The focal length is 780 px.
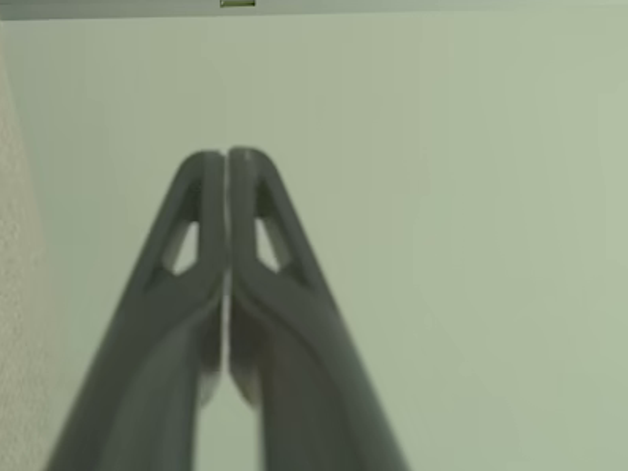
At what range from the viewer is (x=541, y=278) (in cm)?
97.8

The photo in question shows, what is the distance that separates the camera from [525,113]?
0.827 meters

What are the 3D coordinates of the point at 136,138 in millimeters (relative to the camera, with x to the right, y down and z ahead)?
(-188, -107, 818)

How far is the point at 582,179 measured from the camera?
888 mm

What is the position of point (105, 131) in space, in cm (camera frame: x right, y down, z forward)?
(-22.2, -11.3, 81.0)

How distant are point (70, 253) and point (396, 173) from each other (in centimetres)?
39.4

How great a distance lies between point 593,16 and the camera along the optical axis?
0.762m

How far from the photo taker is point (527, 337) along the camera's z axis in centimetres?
104.1

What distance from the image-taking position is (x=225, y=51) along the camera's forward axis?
2.489ft

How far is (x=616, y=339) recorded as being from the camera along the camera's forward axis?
3.446ft

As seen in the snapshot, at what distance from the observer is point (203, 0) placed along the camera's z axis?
2.358ft

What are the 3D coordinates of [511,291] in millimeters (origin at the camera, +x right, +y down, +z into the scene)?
(238, 61, 989)

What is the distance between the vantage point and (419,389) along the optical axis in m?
1.097
